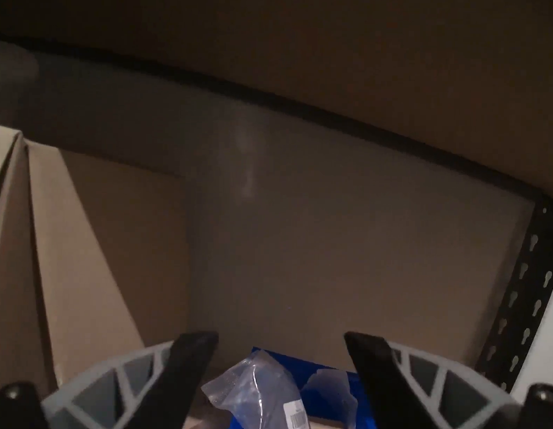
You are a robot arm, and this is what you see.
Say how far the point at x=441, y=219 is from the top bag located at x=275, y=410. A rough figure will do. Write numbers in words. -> Three hundred nineteen millimetres.
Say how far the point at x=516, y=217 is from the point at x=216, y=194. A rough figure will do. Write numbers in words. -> Three hundred seventy-seven millimetres.
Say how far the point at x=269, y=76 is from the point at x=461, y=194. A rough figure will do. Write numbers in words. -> Two hundred sixty-eight millimetres.
